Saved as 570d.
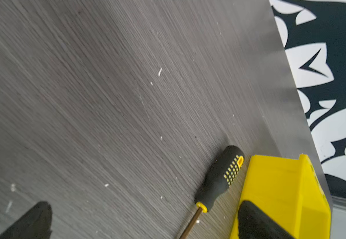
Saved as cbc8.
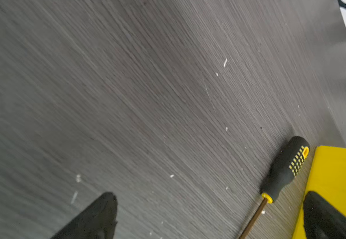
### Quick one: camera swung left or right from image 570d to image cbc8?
left

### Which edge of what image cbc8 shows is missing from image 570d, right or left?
left

